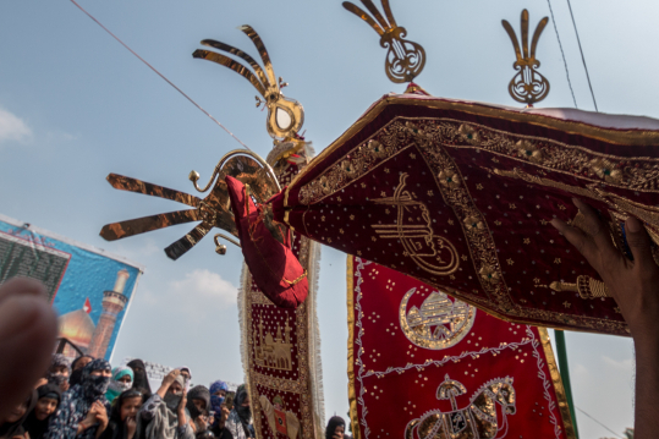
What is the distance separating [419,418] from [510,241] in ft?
8.15

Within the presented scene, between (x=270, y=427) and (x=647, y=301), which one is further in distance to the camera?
(x=270, y=427)

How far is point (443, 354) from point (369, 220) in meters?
2.31

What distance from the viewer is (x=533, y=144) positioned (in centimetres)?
169

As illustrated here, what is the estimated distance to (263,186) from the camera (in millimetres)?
4175

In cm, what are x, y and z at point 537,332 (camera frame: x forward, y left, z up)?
(412, -159, -85)

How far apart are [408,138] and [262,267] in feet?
7.25

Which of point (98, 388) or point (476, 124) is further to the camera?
point (98, 388)

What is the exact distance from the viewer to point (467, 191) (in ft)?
6.74

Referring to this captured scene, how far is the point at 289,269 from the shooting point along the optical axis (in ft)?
14.0

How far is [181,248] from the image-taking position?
3.97 metres

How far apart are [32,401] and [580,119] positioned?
4.96m

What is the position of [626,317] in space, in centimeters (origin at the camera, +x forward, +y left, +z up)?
(151, -85, -28)

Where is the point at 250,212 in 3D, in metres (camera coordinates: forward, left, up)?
(3.71, 0.49, 0.06)

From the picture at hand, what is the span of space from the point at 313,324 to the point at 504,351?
158cm

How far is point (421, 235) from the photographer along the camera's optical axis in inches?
93.0

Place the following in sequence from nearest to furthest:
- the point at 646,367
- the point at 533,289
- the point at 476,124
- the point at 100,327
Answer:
the point at 646,367 → the point at 476,124 → the point at 533,289 → the point at 100,327

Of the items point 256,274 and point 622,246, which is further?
point 256,274

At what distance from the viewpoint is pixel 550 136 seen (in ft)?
5.36

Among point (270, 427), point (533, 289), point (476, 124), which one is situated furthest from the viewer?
point (270, 427)

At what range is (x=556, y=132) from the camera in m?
1.61

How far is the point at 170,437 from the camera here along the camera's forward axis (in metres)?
5.55

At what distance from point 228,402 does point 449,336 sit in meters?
3.53
